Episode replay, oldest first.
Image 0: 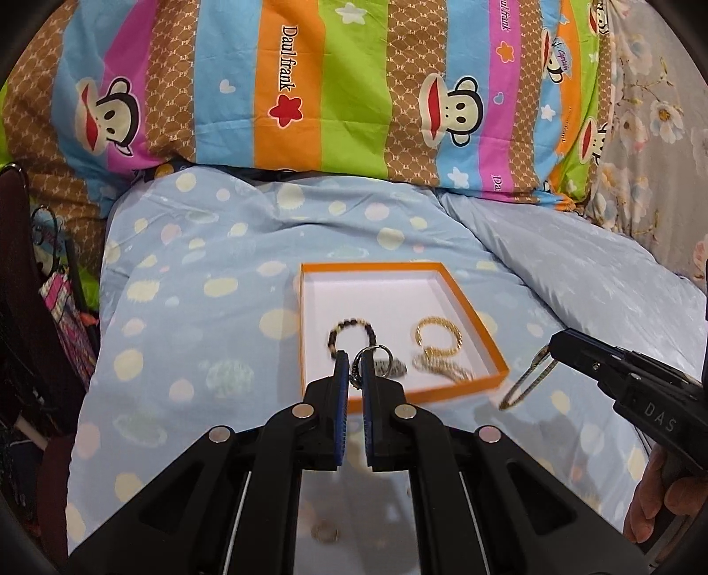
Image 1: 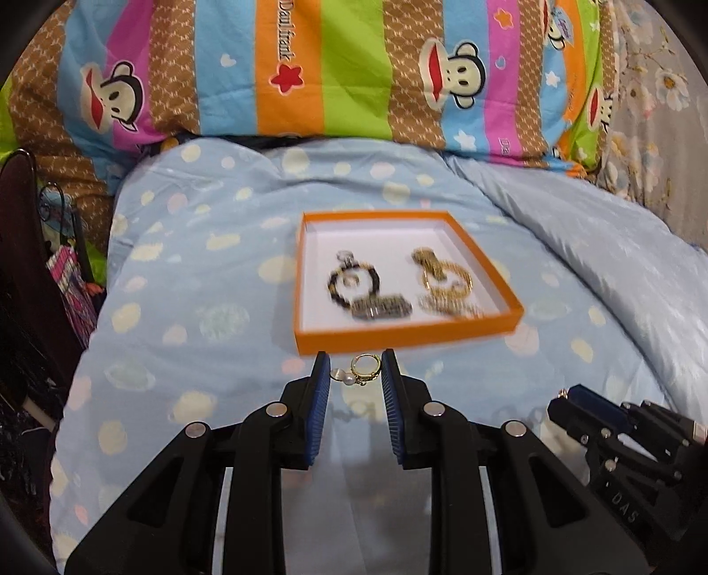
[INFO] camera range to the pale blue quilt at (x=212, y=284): 28.1 cm.
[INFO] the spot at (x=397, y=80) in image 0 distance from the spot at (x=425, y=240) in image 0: 36.1 cm.
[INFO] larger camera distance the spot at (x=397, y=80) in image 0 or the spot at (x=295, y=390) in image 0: The spot at (x=397, y=80) in image 0.
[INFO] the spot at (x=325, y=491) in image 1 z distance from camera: 13.5 cm.
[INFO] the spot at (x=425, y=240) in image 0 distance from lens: 47.5 cm.
